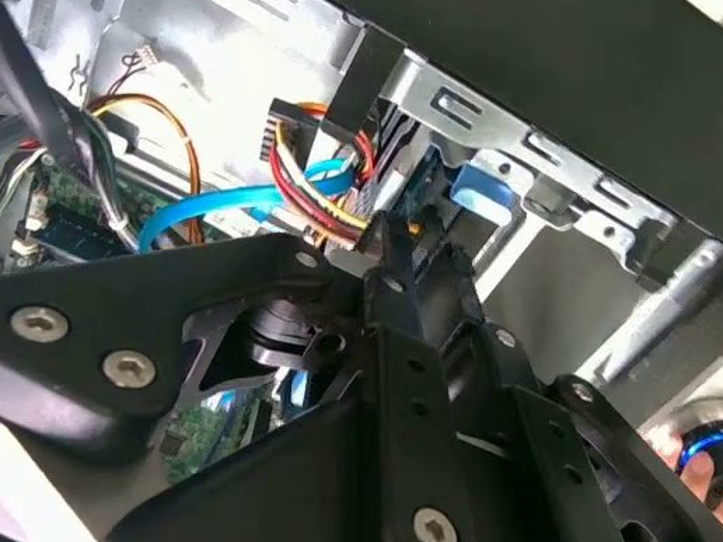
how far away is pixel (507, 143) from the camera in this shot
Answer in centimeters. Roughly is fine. about 13 cm
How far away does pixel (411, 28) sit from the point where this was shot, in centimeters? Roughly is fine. about 12 cm
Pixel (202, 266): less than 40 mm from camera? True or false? false
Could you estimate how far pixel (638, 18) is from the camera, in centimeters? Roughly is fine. about 11 cm
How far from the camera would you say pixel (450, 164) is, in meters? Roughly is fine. about 0.15 m
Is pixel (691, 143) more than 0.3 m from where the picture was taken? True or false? false
